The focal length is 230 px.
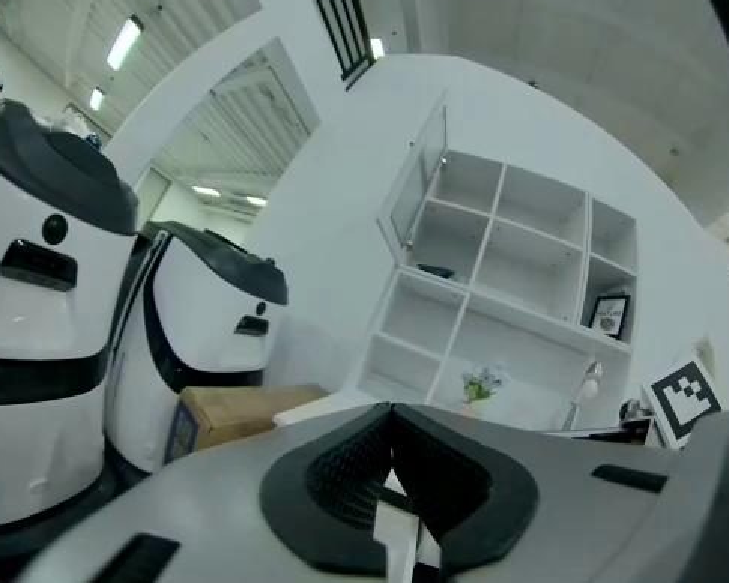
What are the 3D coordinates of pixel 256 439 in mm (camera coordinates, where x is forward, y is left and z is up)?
(74, 42, -56)

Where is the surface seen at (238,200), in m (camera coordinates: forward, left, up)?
(4.137, 2.559, 1.808)

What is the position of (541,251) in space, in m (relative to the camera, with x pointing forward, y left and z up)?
(0.771, -0.734, 0.168)

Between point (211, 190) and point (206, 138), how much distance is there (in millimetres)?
1608

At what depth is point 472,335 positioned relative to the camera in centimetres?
88.4

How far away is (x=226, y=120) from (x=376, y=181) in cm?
261.1

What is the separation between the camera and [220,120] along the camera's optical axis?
7.682 ft

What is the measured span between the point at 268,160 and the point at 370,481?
364.8 centimetres

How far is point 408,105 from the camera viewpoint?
149.3cm

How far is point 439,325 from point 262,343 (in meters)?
0.732

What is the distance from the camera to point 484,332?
87.2 cm

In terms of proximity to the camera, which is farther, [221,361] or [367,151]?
[367,151]

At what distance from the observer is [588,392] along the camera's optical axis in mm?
487

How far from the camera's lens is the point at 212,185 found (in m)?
4.026

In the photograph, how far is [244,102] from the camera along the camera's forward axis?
1.924 meters

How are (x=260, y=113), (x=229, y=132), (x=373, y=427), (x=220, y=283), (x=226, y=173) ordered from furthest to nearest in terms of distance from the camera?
1. (x=226, y=173)
2. (x=229, y=132)
3. (x=260, y=113)
4. (x=220, y=283)
5. (x=373, y=427)

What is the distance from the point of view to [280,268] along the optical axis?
1296 mm

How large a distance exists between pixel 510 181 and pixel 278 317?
120.3 cm

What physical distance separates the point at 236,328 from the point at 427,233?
0.901 metres

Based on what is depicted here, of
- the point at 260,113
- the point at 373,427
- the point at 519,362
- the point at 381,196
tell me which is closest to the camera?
the point at 373,427

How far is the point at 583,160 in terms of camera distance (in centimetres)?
98.0

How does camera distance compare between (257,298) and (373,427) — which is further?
(257,298)

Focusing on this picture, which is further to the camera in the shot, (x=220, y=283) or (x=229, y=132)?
(x=229, y=132)
